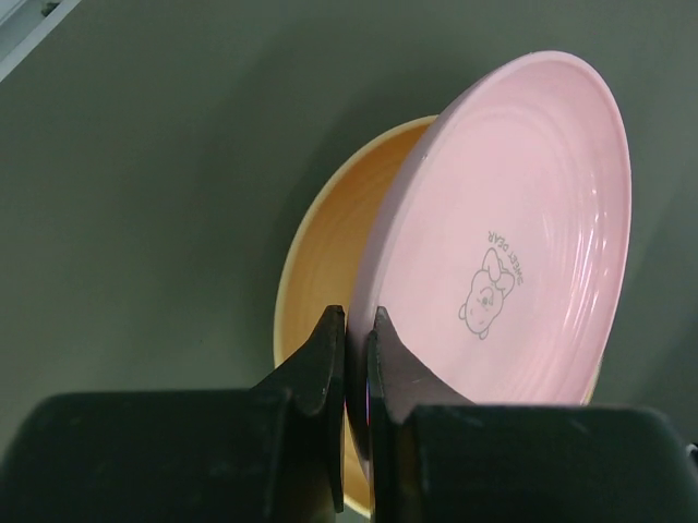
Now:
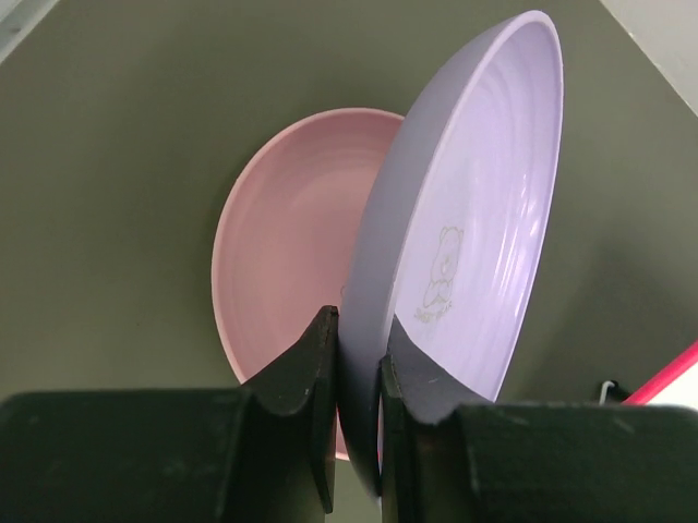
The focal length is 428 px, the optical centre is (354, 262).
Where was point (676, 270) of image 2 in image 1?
out of view
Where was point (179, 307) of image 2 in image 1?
[247, 327]
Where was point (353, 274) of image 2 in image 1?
moved
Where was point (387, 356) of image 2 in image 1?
on the gripper
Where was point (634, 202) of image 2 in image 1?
out of view
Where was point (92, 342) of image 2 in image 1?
[148, 360]
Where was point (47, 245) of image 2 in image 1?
[108, 242]
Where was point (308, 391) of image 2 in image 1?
on the gripper
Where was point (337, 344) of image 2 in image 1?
on the gripper
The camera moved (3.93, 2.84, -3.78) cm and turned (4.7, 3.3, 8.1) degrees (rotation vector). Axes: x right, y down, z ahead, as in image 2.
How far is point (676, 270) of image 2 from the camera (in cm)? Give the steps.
Same point in image 1: out of view, so can't triangulate
Depth ≈ 44.0 cm
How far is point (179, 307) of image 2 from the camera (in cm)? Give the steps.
Same point in image 1: (247, 327)
Lens distortion: small
With the camera's turn undone = (247, 327) rotated by (-4.7, -3.3, -8.1) degrees = (231, 381)
Parallax in y = 381 - 307 = 74 px
Pixels from centre = 381 - 262 = 119 px
Depth = (focal length * move down - pixels from centre * move ahead) / parallax = (428 * 2.84 - 119 * (-3.78)) / 74 = (1215.52 - (-449.82)) / 74 = 1665.34 / 74 = 22.5 cm
